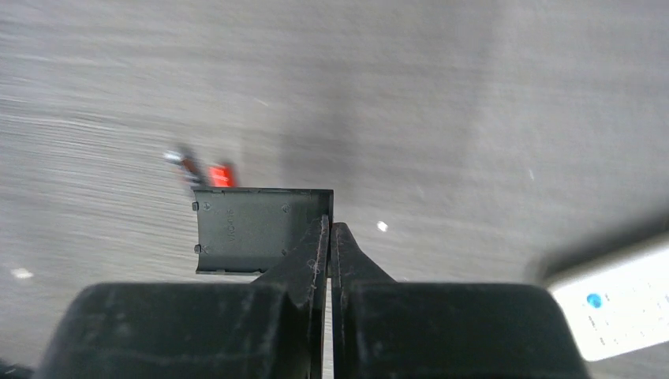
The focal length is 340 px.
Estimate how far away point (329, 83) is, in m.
0.177
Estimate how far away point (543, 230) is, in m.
0.183
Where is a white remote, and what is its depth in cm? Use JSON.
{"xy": [609, 292], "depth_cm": 16.5}
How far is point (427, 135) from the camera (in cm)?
17.7
